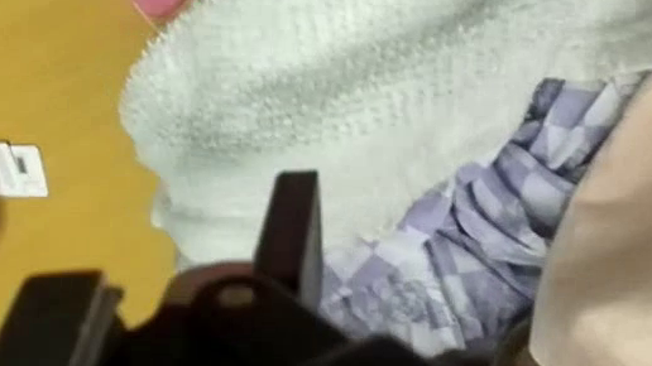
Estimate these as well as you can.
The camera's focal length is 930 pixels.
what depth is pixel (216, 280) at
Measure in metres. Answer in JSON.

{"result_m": 0.119}

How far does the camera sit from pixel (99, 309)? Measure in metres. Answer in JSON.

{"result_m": 0.111}

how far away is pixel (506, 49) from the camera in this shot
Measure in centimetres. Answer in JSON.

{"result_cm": 27.5}

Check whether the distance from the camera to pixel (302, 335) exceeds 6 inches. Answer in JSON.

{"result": false}

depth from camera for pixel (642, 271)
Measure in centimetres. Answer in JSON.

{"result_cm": 27.8}

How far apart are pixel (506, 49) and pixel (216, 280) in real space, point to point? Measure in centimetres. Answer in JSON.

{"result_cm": 17.8}

